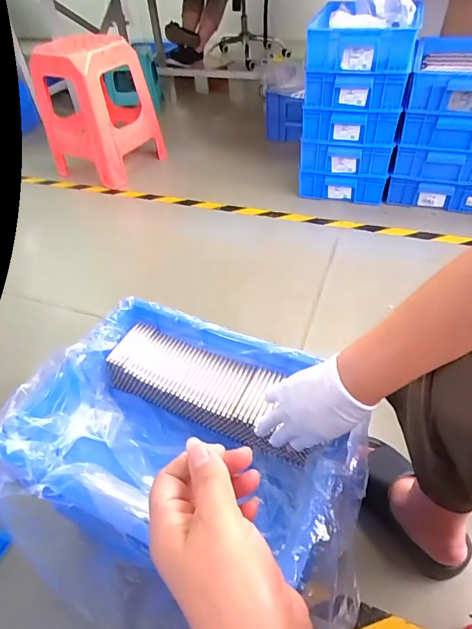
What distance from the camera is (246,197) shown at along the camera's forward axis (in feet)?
4.72

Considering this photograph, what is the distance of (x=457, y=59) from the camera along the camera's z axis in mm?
1302

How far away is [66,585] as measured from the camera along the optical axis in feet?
1.55

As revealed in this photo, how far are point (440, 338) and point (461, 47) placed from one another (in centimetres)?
134.9

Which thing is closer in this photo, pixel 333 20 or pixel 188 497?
pixel 188 497

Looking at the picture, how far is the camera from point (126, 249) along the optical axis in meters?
1.54

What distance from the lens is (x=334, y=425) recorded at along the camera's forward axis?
0.45 metres

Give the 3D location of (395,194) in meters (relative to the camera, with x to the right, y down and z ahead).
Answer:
(0.525, -0.396, 1.335)

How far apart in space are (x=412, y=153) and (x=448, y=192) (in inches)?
7.14

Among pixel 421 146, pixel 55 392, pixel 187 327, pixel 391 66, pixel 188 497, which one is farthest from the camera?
pixel 421 146

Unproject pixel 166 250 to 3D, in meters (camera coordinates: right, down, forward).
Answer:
(-0.251, -0.233, 1.470)

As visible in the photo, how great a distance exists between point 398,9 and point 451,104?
290mm

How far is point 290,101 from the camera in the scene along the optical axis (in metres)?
1.58

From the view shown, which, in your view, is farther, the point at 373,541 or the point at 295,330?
the point at 295,330

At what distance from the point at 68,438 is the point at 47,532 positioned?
0.16 meters

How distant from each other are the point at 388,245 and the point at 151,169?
96.0 centimetres

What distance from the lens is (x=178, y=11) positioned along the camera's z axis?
6.638 ft

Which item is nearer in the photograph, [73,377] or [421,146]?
[73,377]

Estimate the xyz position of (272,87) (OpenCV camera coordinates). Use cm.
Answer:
(14.4, -89.4, 159.9)

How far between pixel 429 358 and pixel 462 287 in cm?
7.7

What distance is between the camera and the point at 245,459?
28.0 centimetres

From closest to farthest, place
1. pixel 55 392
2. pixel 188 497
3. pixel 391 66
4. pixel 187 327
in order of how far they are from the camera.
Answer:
pixel 188 497 < pixel 55 392 < pixel 187 327 < pixel 391 66

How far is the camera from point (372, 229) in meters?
1.30
